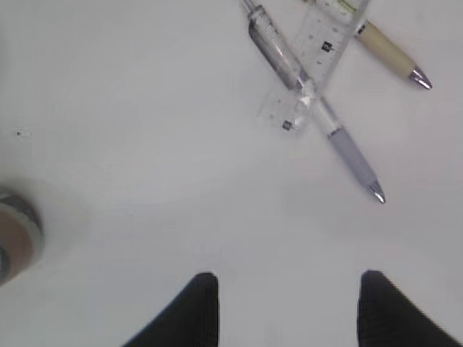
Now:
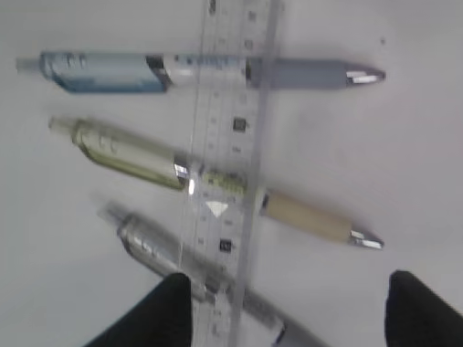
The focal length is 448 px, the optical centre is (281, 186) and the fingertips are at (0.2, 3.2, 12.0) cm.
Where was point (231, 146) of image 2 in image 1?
out of view
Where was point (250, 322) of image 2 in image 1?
[321, 111]
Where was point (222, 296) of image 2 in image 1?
[309, 85]
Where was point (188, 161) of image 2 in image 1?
out of view
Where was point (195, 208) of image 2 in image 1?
[315, 12]
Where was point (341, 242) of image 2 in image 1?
[404, 77]
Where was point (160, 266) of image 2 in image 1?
[271, 48]
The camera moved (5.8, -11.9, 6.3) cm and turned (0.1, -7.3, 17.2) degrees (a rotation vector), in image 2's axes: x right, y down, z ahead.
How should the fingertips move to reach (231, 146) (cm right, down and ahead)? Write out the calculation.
In image 1: out of view, so can't triangulate
Estimated depth ≈ 19.4 cm
Right of the camera = (x - centre x) * depth / focal length = (231 - 281) * 19.4 / 448 = -2.2 cm
Down from the camera = (y - centre y) * depth / focal length = (146 - 186) * 19.4 / 448 = -1.7 cm
From the fingertips = (right, down, depth) - fingertips = (-2.2, -1.7, 19.4) - (0.2, 3.2, 12.0) = (-2.4, -4.9, 7.4) cm
If I closed now, would that point be between the fingertips? no
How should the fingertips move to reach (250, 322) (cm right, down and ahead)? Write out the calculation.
In image 1: (321, 111)
Lens distortion: small
Without the rotation = (321, 111) rotated by (-0.1, 7.3, -17.2) degrees = (354, 93)
Disparity in y = 93 - 322 = -229 px
Pixels from centre = 93 - 186 = -93 px
Depth = (focal length * move down - pixels from centre * move ahead) / disparity = (448 * (-11.9) - (-93) * 6.3) / (-229) = (-5331.2 - (-585.9)) / (-229) = -4745.3 / (-229) = 20.7 cm
Right of the camera = (x - centre x) * depth / focal length = (250 - 281) * 20.7 / 448 = -1.4 cm
Down from the camera = (y - centre y) * depth / focal length = (322 - 186) * 20.7 / 448 = 6.3 cm
From the fingertips = (right, down, depth) - fingertips = (-1.4, 6.3, 20.7) - (0.2, 3.2, 12.0) = (-1.6, 3.1, 8.7) cm
If I closed now, would that point be between the fingertips? no
